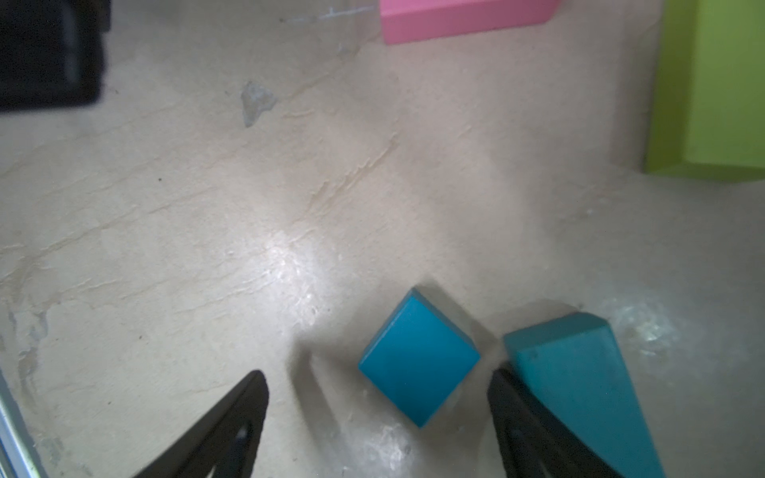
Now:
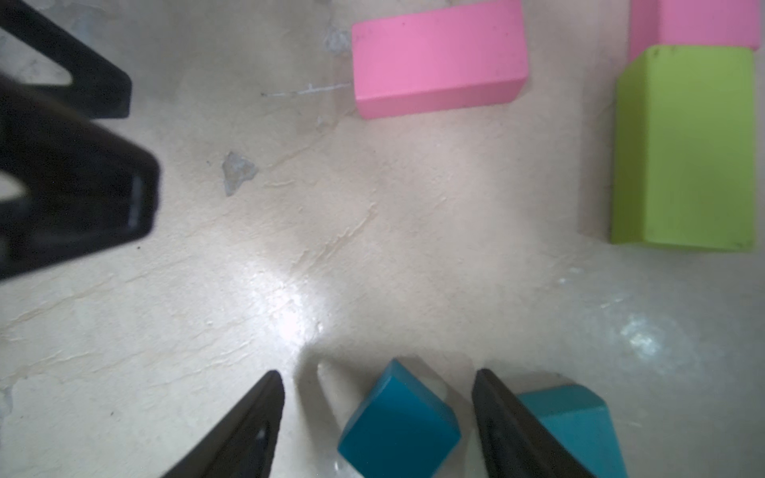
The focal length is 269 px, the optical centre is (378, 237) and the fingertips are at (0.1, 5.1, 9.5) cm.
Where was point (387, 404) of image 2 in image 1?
[406, 328]
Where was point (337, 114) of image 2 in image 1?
[359, 40]
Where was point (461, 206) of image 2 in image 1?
[487, 135]
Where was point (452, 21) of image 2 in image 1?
out of view
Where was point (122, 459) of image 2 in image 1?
[152, 378]
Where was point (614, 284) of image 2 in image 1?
[644, 215]
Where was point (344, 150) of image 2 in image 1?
[365, 78]
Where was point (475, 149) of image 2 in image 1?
[504, 75]
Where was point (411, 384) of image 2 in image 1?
[430, 311]
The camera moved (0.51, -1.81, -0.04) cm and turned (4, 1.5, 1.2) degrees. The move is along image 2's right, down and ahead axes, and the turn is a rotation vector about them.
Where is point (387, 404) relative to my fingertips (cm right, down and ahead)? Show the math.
Match in image 1: (406, 328)
Lens distortion: small
Corrected for the turn = (406, 328) rotated by (-4, -1.5, -1.2) degrees = (402, 349)
Parallax in y = 349 - 404 = -55 px
Pixels from centre = 349 - 237 = 112 px
Depth = (focal length * move down - pixels from centre * move ahead) / parallax = (269 * (-1.81) - 112 * (-0.04)) / (-55) = (-486.89 - (-4.48)) / (-55) = -482.41 / (-55) = 8.8 cm
Right of the camera: about 0.3 cm
Down from the camera: about 5.1 cm
From the fingertips = (right, down, depth) - fingertips = (0.3, 5.1, 8.8) - (0.1, 5.1, 9.5) = (0.2, 0.0, -0.7) cm
If I closed now, would that point be between the fingertips? yes
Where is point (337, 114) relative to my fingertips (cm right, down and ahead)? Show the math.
Match in image 1: (359, 40)
Lens distortion: small
Corrected for the turn = (359, 40) rotated by (-4, -1.5, -1.2) degrees = (349, 68)
Parallax in y = 68 - 114 = -46 px
Pixels from centre = 68 - 237 = -169 px
Depth = (focal length * move down - pixels from centre * move ahead) / parallax = (269 * (-1.81) - (-169) * (-0.04)) / (-46) = (-486.89 - 6.76) / (-46) = -493.65 / (-46) = 10.7 cm
Right of the camera: about -1.6 cm
Down from the camera: about -4.6 cm
From the fingertips = (right, down, depth) - fingertips = (-1.6, -4.6, 10.7) - (0.1, 5.1, 9.5) = (-1.7, -9.7, 1.2) cm
If I closed now, would that point be between the fingertips? no
